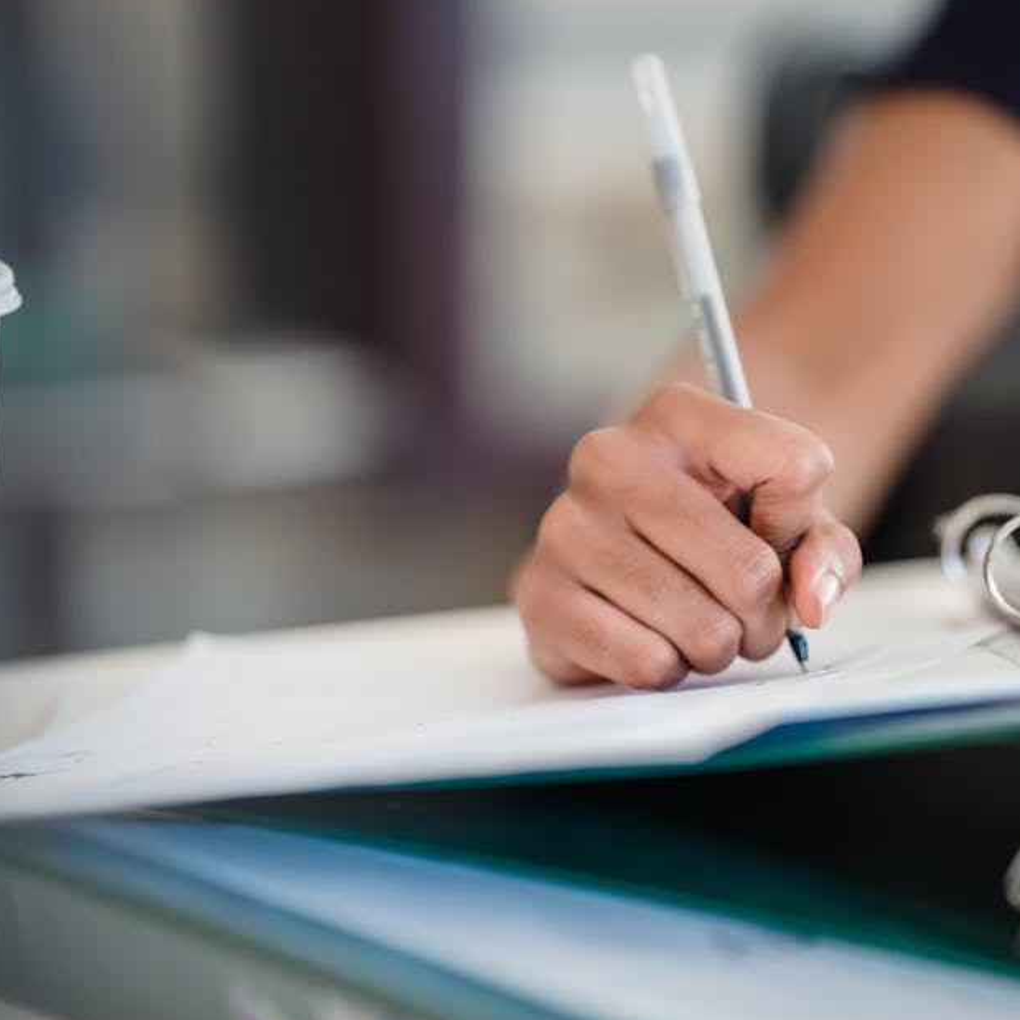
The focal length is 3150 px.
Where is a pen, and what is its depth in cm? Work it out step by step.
Location: (692, 249)
Edge pixels: (643, 55), (804, 668)
Size in the image = sqrt((804 - 643)**2 + (668 - 55)**2) = 634 px
Physical size ~ 14.2 cm
Distance = focal length * physical size / size in the image = 3150 * 14.2 / 634 = 70.6 cm
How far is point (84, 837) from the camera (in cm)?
61.8
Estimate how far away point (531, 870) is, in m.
0.61
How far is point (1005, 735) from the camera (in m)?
0.59
